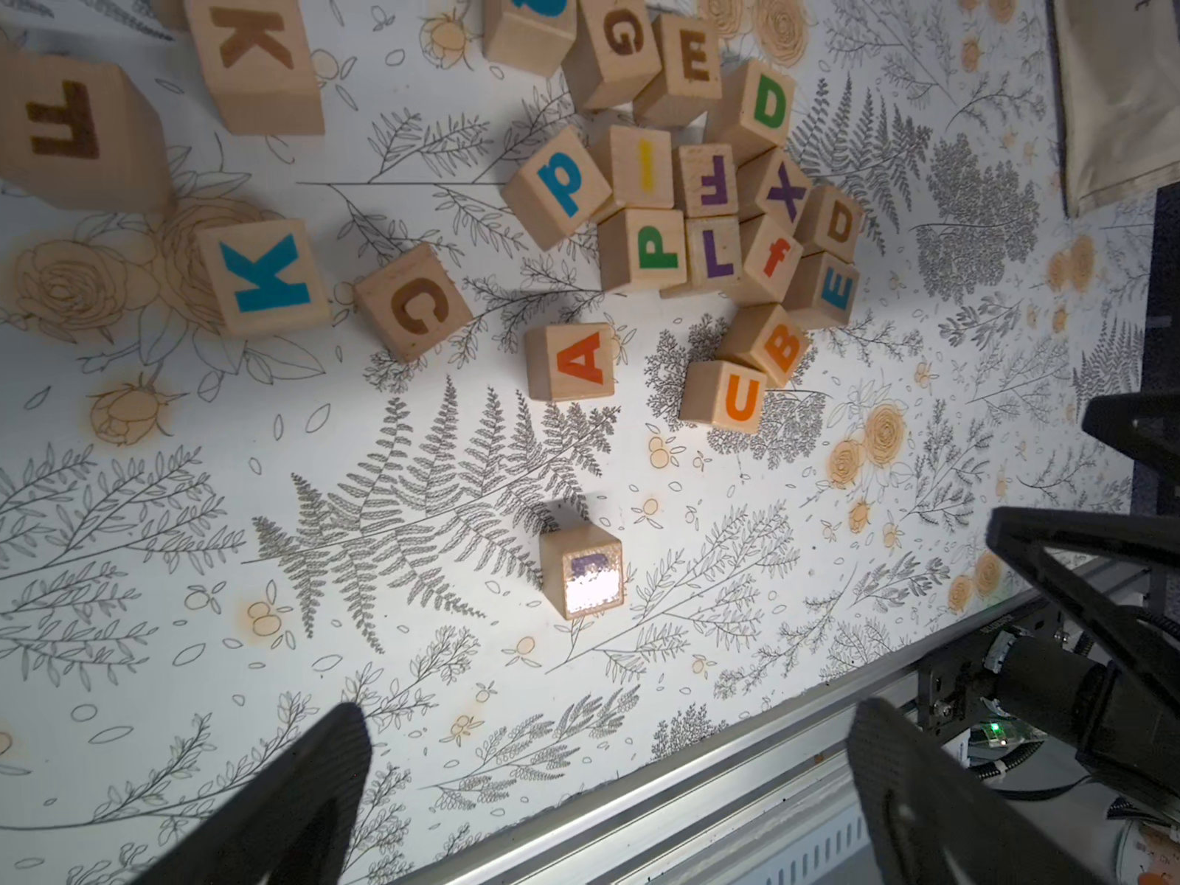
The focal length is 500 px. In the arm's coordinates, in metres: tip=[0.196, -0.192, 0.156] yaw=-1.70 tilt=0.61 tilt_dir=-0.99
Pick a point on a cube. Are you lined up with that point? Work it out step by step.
Cube: at (249, 35)
Spot straight below the gripper: (455, 536)
Offset right in the picture ≈ -0.063 m
Offset up in the picture ≈ 0.159 m
Picture right, in the arm's axes = (cos(yaw), sin(yaw)) = (cos(-1.70), sin(-1.70)) = (-0.129, -0.992)
Picture up, in the arm's axes = (-sin(yaw), cos(yaw)) = (0.992, -0.129)
Move = offset right × picture right + offset up × picture up = -0.063 × (-0.129, -0.992) + 0.159 × (0.992, -0.129) = (0.166, 0.042) m
Goal = tip + move = (0.196, -0.192) + (0.166, 0.042) = (0.362, -0.150) m
Distance to move = √(0.166² + 0.042²) = 0.171 m
Lined up (within 0.02 m)? 0.171 ≥ 0.02, so no
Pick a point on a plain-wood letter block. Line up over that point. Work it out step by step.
Plain-wood letter block: at (412, 305)
Spot straight below the gripper: (455, 536)
Offset right in the picture ≈ -0.019 m
Offset up in the picture ≈ 0.088 m
Picture right, in the arm's axes = (cos(yaw), sin(yaw)) = (cos(-1.70), sin(-1.70)) = (-0.129, -0.992)
Picture up, in the arm's axes = (-sin(yaw), cos(yaw)) = (0.992, -0.129)
Move = offset right × picture right + offset up × picture up = -0.019 × (-0.129, -0.992) + 0.088 × (0.992, -0.129) = (0.090, 0.007) m
Goal = tip + move = (0.196, -0.192) + (0.090, 0.007) = (0.286, -0.185) m
Distance to move = √(0.090² + 0.007²) = 0.090 m
Lined up before the move (within 0.02 m)? 0.090 ≥ 0.02, so no
